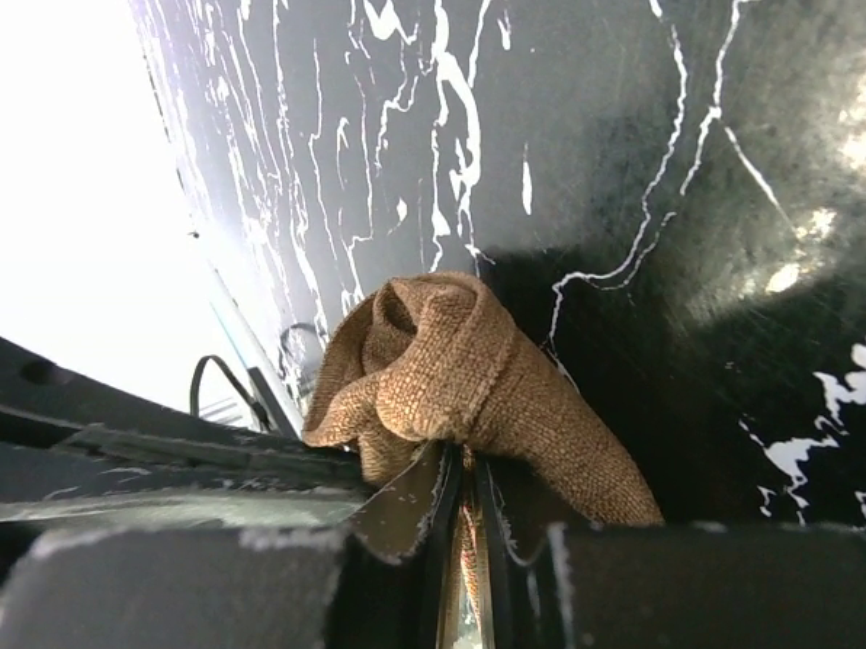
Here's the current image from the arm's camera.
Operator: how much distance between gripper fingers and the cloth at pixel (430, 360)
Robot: That's about 52 mm.
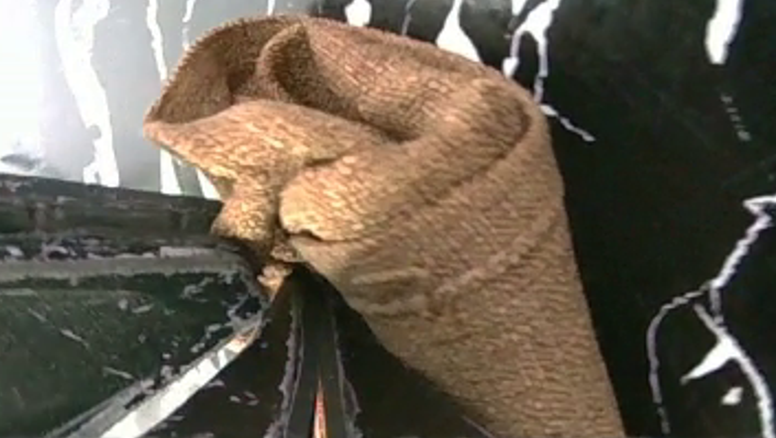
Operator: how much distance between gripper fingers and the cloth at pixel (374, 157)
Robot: That's about 53 mm.
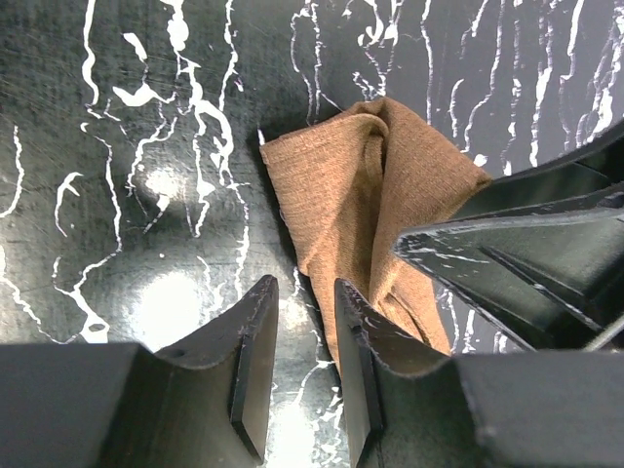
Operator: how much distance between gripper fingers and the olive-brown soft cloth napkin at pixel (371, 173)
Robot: That's about 90 mm.
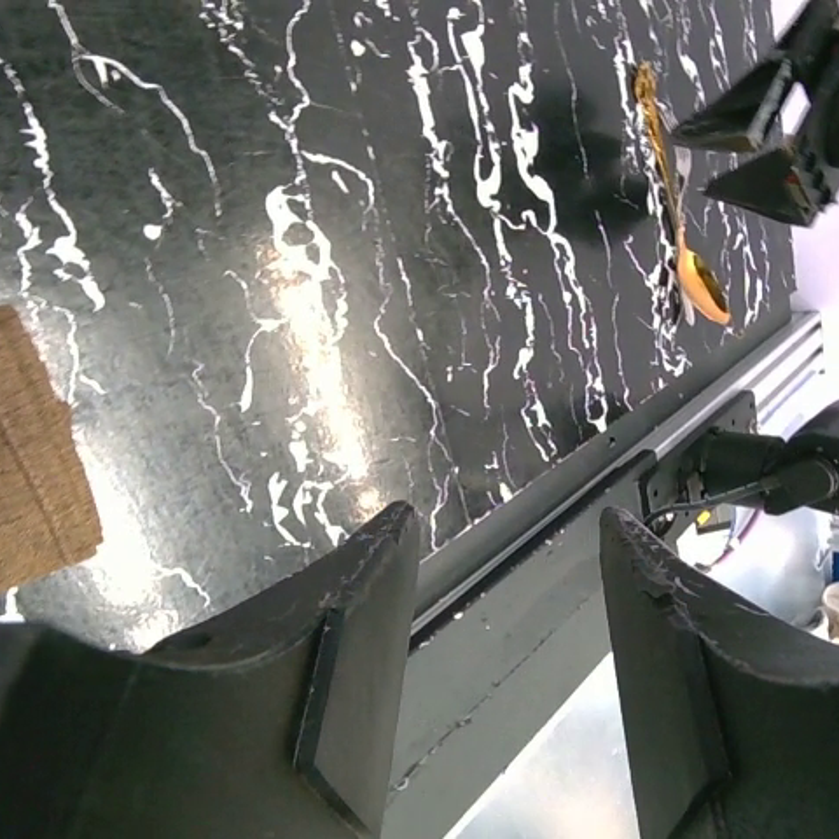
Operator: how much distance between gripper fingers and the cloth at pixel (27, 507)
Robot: That's about 164 mm.
